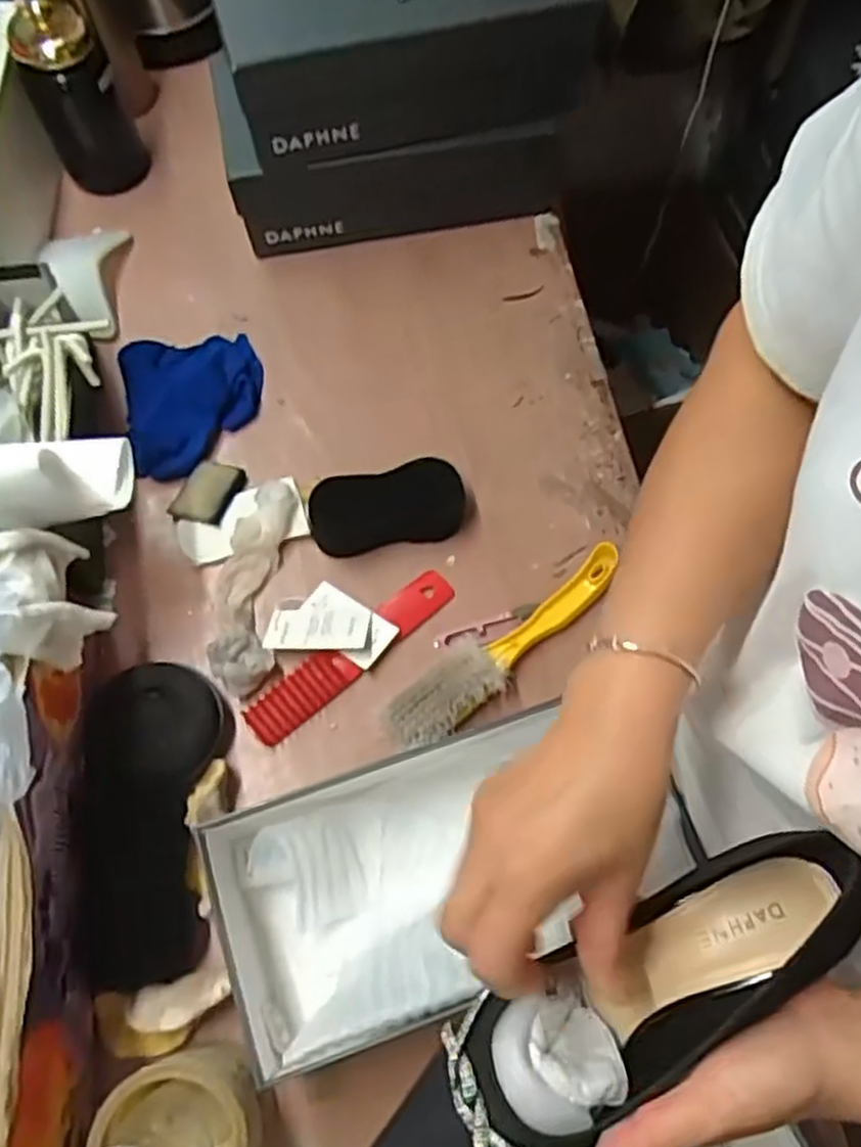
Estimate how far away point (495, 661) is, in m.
0.596
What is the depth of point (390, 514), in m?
0.640
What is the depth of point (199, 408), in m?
0.668
